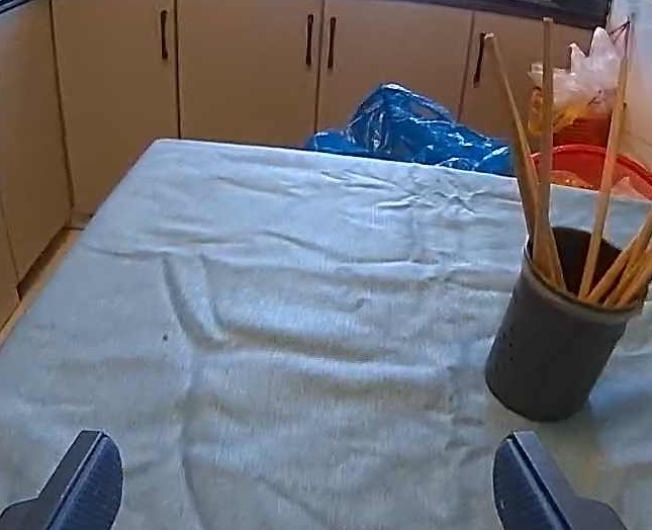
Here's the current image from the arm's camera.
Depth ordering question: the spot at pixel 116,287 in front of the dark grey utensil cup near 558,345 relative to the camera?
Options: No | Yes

No

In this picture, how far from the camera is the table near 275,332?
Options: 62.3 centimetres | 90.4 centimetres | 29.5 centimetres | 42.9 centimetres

42.9 centimetres

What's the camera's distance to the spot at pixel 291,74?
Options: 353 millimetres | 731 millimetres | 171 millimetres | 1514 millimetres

1514 millimetres

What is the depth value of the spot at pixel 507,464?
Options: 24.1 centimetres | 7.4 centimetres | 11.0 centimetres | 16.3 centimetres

11.0 centimetres

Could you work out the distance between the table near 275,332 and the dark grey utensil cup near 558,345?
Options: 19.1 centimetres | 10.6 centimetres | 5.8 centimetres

19.1 centimetres

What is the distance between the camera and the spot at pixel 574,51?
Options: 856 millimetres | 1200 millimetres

1200 millimetres

